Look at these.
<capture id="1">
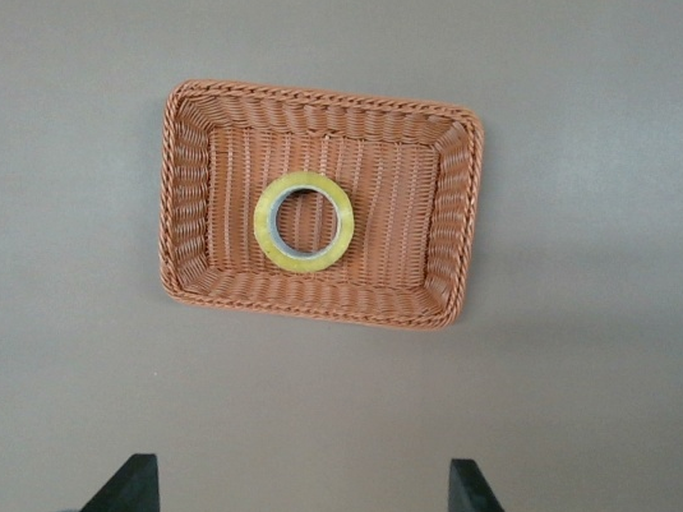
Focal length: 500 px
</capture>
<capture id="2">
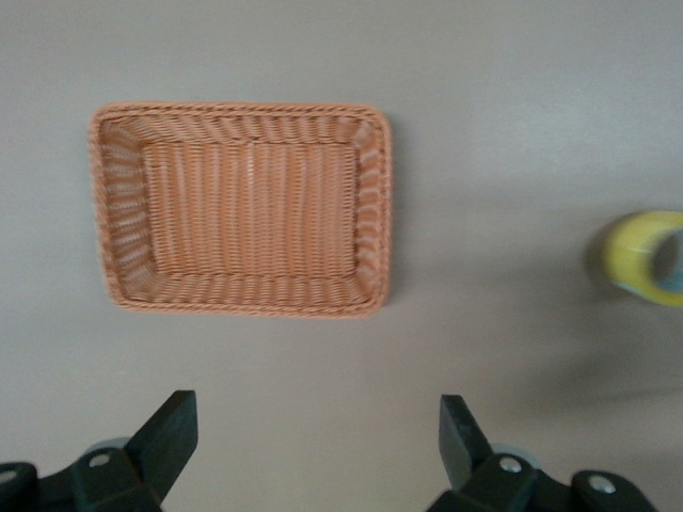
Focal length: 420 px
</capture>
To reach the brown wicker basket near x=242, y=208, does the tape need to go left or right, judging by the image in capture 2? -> left
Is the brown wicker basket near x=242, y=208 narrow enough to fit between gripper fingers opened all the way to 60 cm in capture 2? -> yes
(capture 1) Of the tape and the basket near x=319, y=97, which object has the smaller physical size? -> tape
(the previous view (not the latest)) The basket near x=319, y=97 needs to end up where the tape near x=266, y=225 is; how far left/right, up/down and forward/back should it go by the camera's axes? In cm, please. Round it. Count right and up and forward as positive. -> -6, -14, 3
